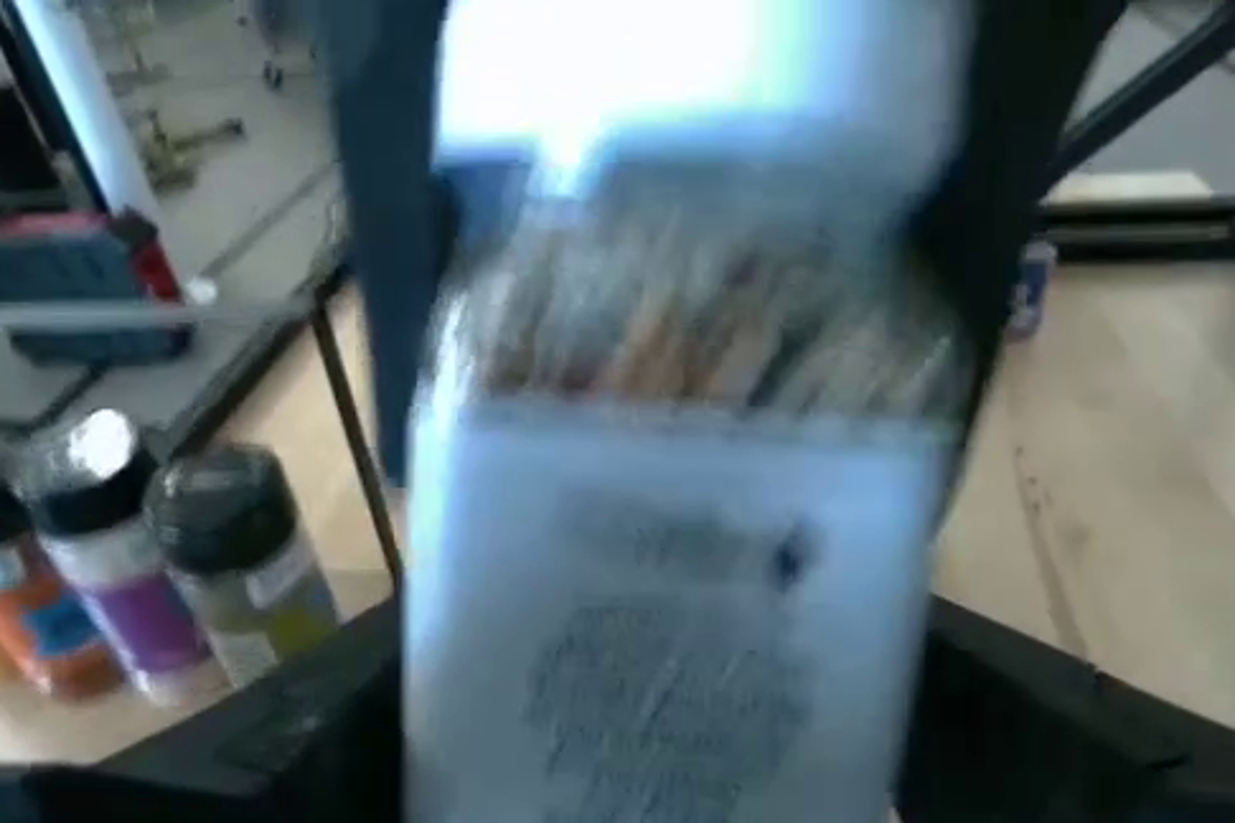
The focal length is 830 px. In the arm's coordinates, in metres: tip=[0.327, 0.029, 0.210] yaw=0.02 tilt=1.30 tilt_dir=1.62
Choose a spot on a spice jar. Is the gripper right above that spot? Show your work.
Spice jar: at (222, 516)
Where the gripper would land: below the image
Gap right in the image ≈ -0.121 m
Gap up in the image ≈ 0.110 m
Image right, in the arm's axes = (cos(yaw), sin(yaw)) = (cos(0.02), sin(0.02)) = (1.000, 0.020)
Image up, in the arm's axes = (-sin(yaw), cos(yaw)) = (-0.020, 1.000)
Move = gap right × image right + gap up × image up = -0.121 × (1.000, 0.020) + 0.110 × (-0.020, 1.000) = (-0.123, 0.108) m
Goal = tip + move = (0.327, 0.029) + (-0.123, 0.108) = (0.204, 0.137) m
Length of the move = √((-0.123)² + 0.108²) = 0.164 m
Lined up (within 0.02 m)? 0.164 ≥ 0.02, so no
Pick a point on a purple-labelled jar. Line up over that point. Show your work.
Purple-labelled jar: at (82, 468)
Where the gripper would land: below the image
Gap right in the image ≈ -0.170 m
Gap up in the image ≈ 0.130 m
Image right, in the arm's axes = (cos(yaw), sin(yaw)) = (cos(0.02), sin(0.02)) = (1.000, 0.020)
Image up, in the arm's axes = (-sin(yaw), cos(yaw)) = (-0.020, 1.000)
Move = gap right × image right + gap up × image up = -0.170 × (1.000, 0.020) + 0.130 × (-0.020, 1.000) = (-0.173, 0.127) m
Goal = tip + move = (0.327, 0.029) + (-0.173, 0.127) = (0.154, 0.156) m
Length of the move = √((-0.173)² + 0.127²) = 0.215 m
Lined up already (within 0.02 m)? 0.215 ≥ 0.02, so no
